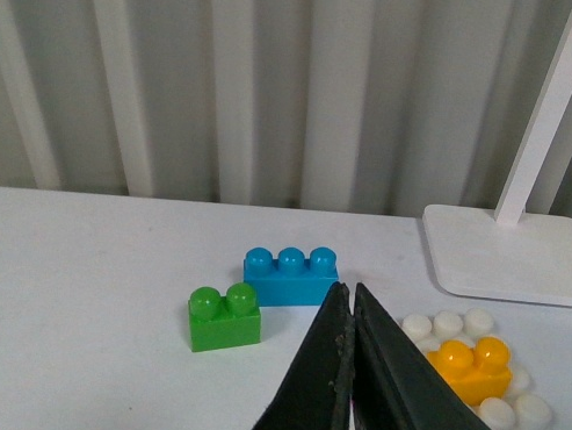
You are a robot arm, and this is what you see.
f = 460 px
Q: The surface at [7, 138] and the surface at [500, 143]: distance?
Options: 0.340 m | 0.730 m
A: 0.730 m
Q: What depth would a depth sensor at the camera report for the surface at [37, 271]?
Options: 0.211 m | 0.334 m | 0.528 m
A: 0.528 m
Q: Give me the depth of the surface at [432, 117].
Options: 0.092 m | 0.617 m | 0.327 m | 0.174 m
A: 0.617 m
